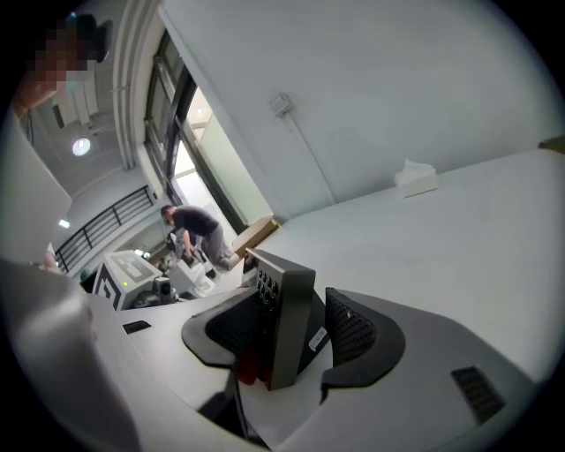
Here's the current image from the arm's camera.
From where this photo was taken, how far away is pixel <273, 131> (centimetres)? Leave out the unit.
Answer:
56.4
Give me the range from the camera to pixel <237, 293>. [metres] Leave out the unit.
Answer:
0.086
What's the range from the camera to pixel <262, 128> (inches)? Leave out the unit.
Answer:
22.8
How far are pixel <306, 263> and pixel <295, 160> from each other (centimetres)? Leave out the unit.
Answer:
48.2
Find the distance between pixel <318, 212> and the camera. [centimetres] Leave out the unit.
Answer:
60.3
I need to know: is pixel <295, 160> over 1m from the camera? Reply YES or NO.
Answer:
NO
